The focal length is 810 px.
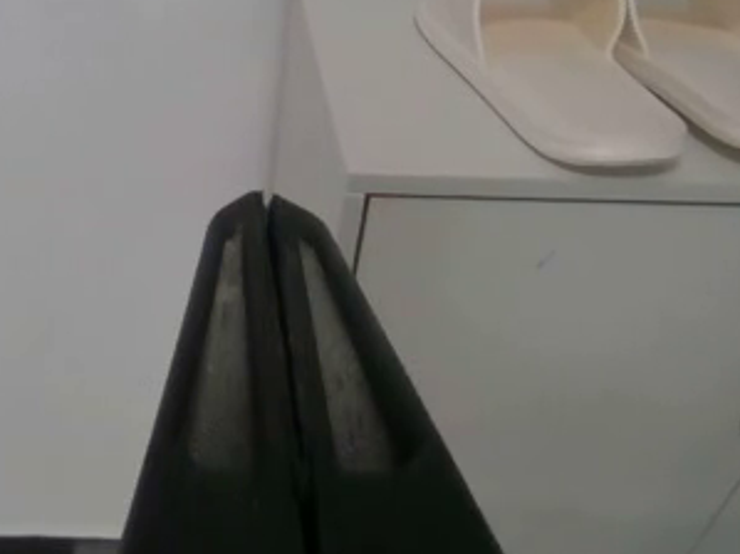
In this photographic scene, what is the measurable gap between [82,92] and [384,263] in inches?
12.52

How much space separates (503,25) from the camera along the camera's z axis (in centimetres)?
40.7

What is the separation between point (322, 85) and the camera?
37.4 centimetres

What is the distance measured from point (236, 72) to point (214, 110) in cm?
3.3

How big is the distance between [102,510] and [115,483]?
0.050m

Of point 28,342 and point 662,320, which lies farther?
point 28,342

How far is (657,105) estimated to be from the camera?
36.4cm

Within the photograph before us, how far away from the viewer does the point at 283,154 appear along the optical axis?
1.759 ft

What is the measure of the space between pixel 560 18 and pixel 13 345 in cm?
50.9

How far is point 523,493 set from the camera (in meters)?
0.464

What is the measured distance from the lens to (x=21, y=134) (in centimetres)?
55.1

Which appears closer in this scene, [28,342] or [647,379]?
[647,379]

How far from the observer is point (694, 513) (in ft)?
1.648

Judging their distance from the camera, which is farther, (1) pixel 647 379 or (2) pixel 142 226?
(2) pixel 142 226

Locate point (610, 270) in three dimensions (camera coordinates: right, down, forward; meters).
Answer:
(0.098, -0.003, 0.368)

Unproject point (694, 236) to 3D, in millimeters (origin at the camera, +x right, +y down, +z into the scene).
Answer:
(130, -17, 366)

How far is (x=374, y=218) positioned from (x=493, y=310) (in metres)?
0.077

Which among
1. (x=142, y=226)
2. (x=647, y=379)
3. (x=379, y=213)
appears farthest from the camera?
(x=142, y=226)

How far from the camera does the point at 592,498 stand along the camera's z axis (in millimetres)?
477

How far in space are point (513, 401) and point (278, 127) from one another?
25.9 cm

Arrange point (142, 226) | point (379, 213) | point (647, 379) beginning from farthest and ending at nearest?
point (142, 226), point (647, 379), point (379, 213)

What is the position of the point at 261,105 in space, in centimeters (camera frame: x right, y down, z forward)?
(-8.0, -12.4, 57.4)

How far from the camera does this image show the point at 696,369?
1.377 ft
